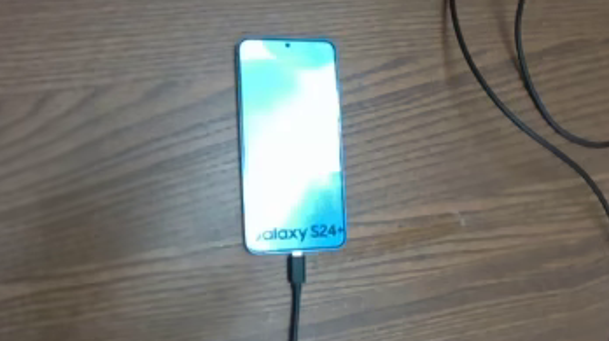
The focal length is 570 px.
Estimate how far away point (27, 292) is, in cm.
37.8
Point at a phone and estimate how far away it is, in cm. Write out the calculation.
Position in the image: (289, 104)
Endpoints: (286, 39), (295, 250)
Size in pixels = sqrt((295 - 286)**2 + (250 - 39)**2) = 211 px
Physical size ~ 15.7 cm
Distance from the camera = focal length * physical size / size in pixels = 570 * 15.7 / 211 = 42.4 cm
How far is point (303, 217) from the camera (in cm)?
42.0
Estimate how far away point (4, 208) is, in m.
0.377
